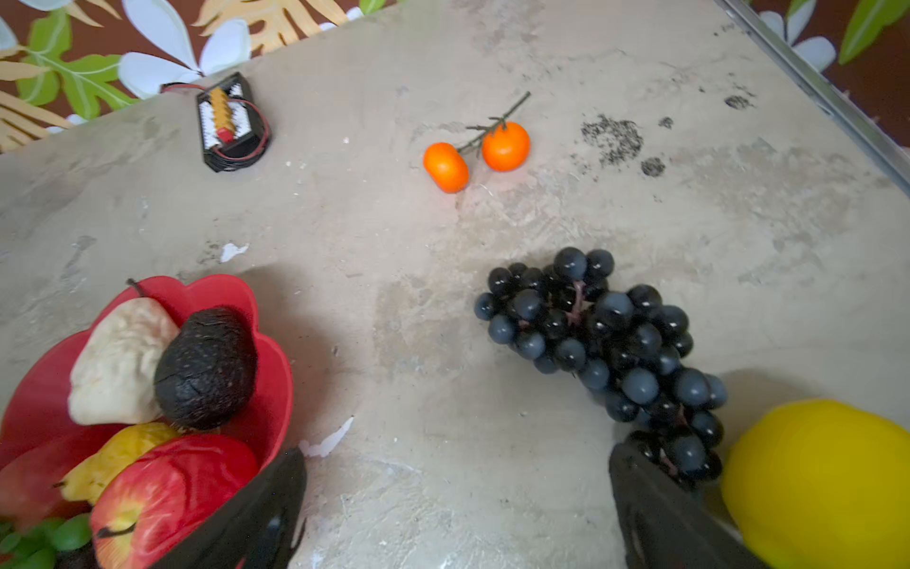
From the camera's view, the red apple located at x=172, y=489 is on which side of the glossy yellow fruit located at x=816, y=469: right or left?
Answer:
Left
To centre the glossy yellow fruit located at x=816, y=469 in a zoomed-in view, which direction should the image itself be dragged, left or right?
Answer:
Left
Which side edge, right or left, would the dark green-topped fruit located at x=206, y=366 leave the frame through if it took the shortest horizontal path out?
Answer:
Left
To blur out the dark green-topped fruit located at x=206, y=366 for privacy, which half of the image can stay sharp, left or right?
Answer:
Right
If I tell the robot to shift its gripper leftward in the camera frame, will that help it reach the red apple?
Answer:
Yes
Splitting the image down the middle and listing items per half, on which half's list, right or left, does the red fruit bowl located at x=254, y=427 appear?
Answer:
Left
